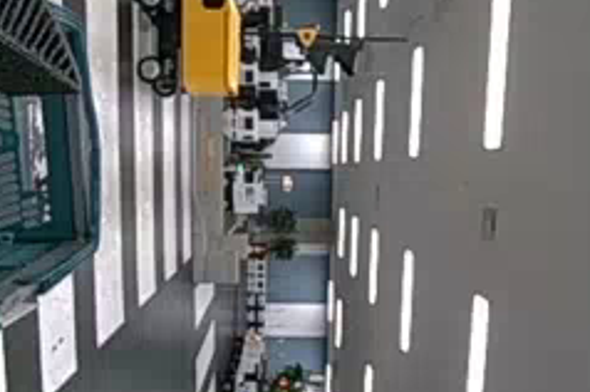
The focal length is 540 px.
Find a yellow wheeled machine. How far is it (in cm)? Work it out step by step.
Pixel: (194, 63)
Endpoints: (159, 39), (241, 39)
Apparent size = 241 - 159 = 82 px
Actual size ~ 61.2 cm
Distance = focal length * actual size / apparent size = 540 * 61.2 / 82 = 403.0 cm
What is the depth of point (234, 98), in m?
8.984
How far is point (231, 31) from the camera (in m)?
4.005
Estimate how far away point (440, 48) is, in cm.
548.4
